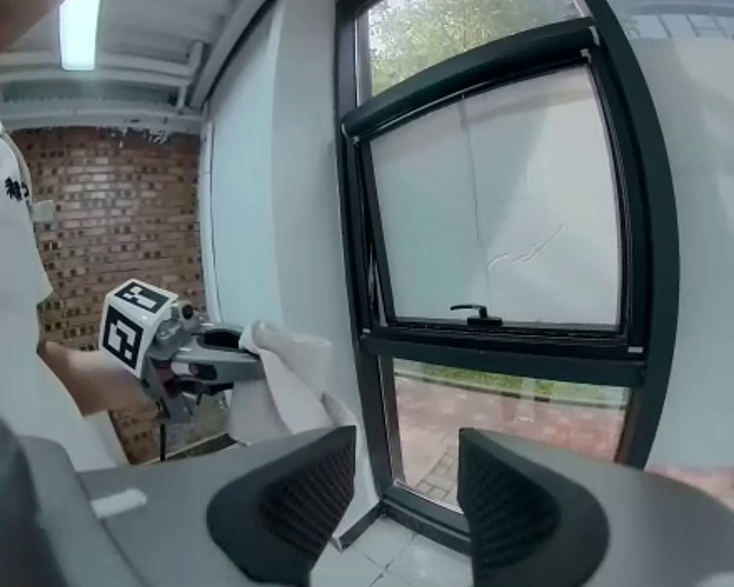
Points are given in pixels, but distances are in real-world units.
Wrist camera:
A straight line from the spot at (281, 284) to the spot at (319, 264) would be 14.5 cm long.
For the spot at (294, 457) versus the spot at (366, 92), the deeper object is the spot at (366, 92).
As the crow flies, the spot at (294, 457) to the spot at (366, 92) is 115.0 cm.
Between the spot at (281, 284) and the spot at (394, 514), the nearer to the camera turns out to be the spot at (281, 284).
